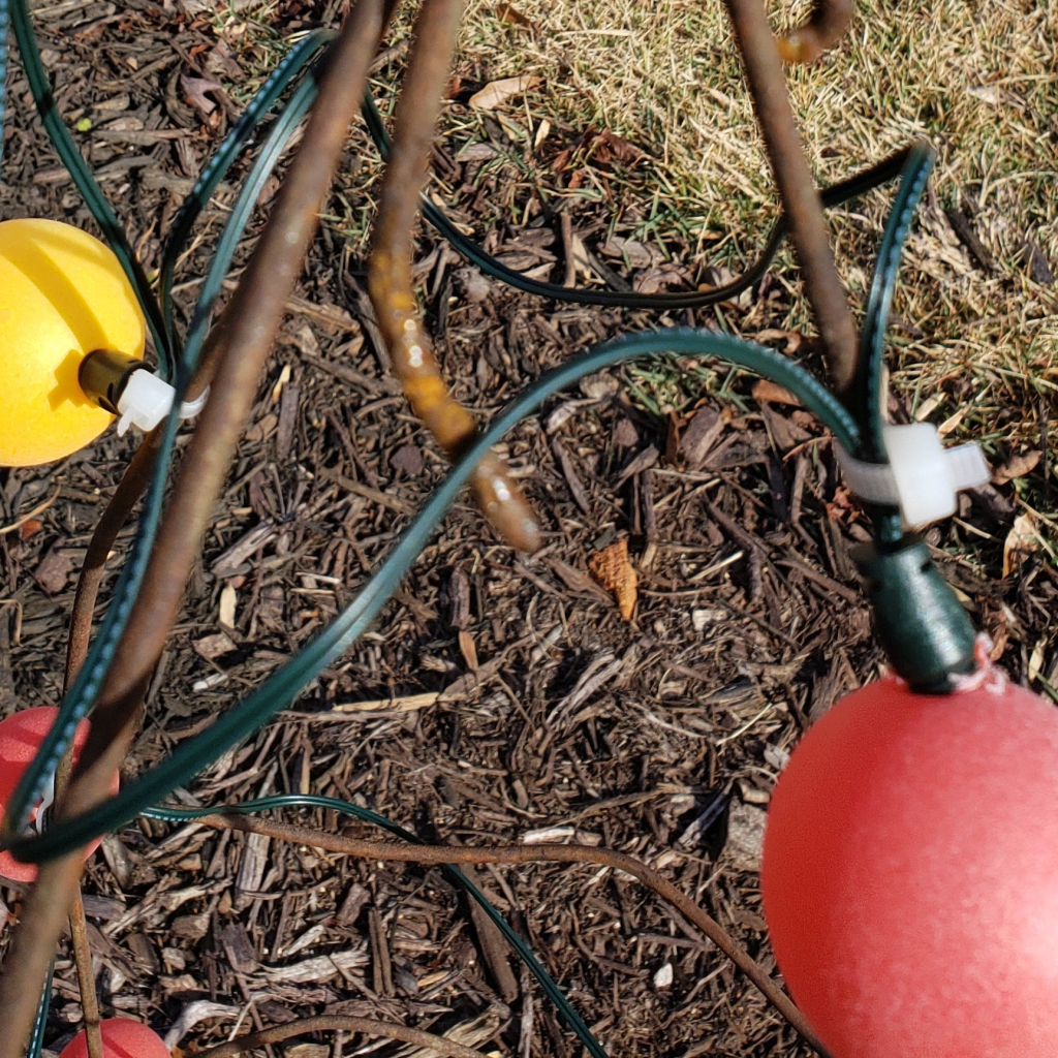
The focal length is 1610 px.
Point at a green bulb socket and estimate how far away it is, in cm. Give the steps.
Position in the image: (915, 614)
Opposite edges: (881, 543), (952, 690)
Apparent size = √((952 - 881)² + (690 - 543)²) = 163 px
Actual size ≈ 3.6 cm
Depth = focal length × actual size / apparent size = 1610 × 3.6 / 163 = 35.6 cm
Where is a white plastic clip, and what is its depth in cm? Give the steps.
Position in the image: (916, 473)
Opposite edges: (843, 473), (990, 472)
Apparent size = √((990 - 843)² + (473 - 472)²) = 147 px
Actual size ≈ 3.1 cm
Depth = focal length × actual size / apparent size = 1610 × 3.1 / 147 = 34.0 cm
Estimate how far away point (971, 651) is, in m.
0.364
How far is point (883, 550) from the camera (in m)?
0.354
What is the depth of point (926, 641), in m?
0.357
